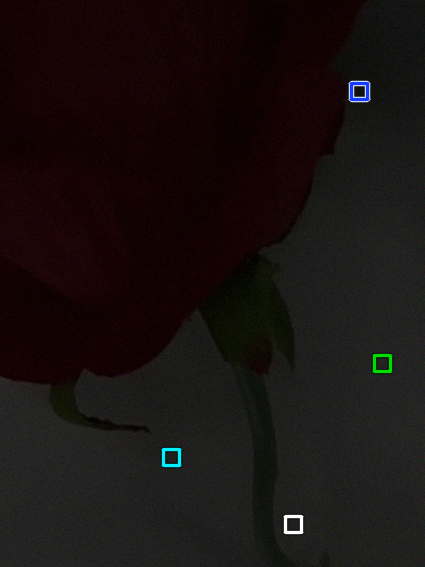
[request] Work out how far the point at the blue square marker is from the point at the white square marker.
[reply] 10.0cm
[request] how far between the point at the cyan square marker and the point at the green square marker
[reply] 5.4cm
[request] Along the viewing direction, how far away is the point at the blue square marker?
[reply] 15.8cm
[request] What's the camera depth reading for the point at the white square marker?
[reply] 17.5cm
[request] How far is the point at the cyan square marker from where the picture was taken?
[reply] 17.3cm
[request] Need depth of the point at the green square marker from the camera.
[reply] 16.7cm
